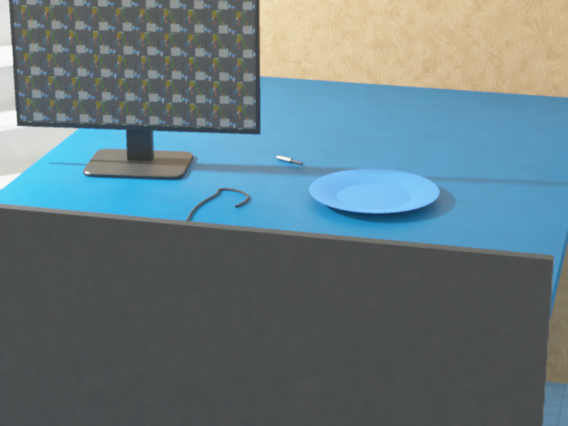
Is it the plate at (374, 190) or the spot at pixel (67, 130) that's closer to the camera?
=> plate at (374, 190)
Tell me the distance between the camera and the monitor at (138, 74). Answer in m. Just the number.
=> 3.26
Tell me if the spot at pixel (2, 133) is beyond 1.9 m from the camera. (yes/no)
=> yes
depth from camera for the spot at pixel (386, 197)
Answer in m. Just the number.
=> 3.14
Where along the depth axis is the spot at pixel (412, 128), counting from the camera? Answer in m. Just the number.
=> 3.60
